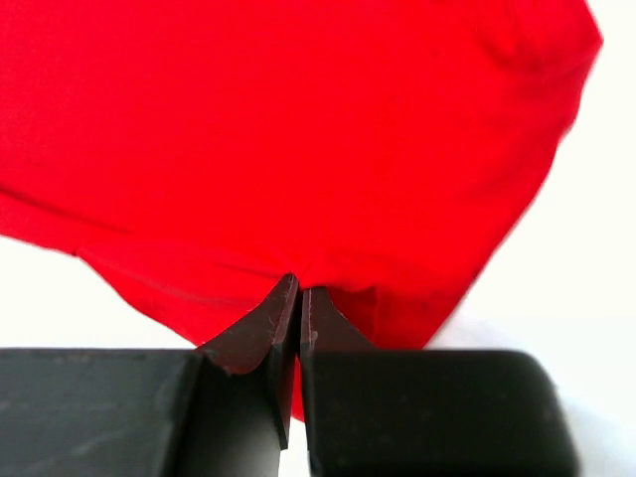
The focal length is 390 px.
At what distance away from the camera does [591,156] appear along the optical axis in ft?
0.523

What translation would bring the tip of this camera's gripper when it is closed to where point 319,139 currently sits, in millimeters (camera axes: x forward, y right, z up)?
(32, 7, 65)

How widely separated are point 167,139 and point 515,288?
0.186 m

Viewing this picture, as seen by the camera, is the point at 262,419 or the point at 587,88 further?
the point at 587,88

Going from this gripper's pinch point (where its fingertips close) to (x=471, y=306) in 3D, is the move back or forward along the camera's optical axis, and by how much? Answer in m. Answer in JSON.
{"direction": "forward", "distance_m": 0.029}

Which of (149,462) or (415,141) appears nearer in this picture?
(149,462)

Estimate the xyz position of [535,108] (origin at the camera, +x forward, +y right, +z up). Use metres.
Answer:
(0.157, 0.088, 0.055)

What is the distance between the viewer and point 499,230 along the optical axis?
0.167 m

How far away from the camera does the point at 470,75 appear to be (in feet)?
0.531

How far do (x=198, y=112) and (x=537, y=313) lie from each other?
18.8 cm

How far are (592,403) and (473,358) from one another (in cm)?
16.9

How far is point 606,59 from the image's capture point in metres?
0.156

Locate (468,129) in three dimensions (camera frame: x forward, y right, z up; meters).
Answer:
(0.163, 0.063, 0.048)

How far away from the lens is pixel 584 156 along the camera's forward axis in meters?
0.160

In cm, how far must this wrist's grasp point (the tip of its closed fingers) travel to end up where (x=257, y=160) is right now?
7.5

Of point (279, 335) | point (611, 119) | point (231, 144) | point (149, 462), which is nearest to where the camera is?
point (149, 462)

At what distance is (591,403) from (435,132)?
0.430ft

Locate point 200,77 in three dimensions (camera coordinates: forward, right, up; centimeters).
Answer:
(19.7, -6.0, 8.5)

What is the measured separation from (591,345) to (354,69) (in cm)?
15.7

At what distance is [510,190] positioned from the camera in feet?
0.535

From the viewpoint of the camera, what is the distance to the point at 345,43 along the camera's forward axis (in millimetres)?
176

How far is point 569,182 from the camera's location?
0.534 ft

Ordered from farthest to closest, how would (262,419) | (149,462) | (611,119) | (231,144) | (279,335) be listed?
(231,144) → (611,119) → (279,335) → (262,419) → (149,462)

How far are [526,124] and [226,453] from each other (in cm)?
16.3

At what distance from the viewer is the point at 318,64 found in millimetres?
180

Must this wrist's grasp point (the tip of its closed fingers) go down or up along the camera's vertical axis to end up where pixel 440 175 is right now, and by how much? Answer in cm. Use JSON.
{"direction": "up", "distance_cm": 4.6}

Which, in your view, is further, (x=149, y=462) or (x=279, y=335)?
(x=279, y=335)
